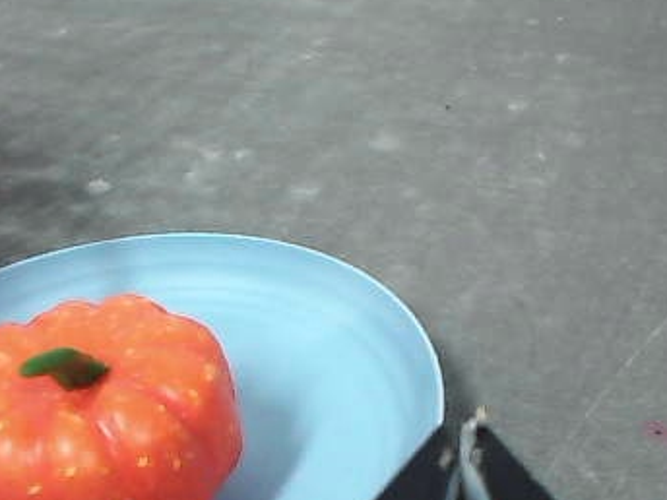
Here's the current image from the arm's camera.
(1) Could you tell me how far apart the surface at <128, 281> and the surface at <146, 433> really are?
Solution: roughly 13.4 centimeters
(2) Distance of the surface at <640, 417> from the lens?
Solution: roughly 28.7 centimeters
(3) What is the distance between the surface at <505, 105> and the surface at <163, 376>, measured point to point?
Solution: roughly 32.0 centimeters
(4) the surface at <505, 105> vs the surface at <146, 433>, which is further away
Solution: the surface at <505, 105>
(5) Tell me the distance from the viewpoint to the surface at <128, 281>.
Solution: roughly 35.7 centimeters
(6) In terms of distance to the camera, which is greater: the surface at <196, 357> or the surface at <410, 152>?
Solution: the surface at <410, 152>
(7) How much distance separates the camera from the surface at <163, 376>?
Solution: roughly 24.3 centimeters
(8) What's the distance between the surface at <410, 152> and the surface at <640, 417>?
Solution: roughly 21.8 centimeters
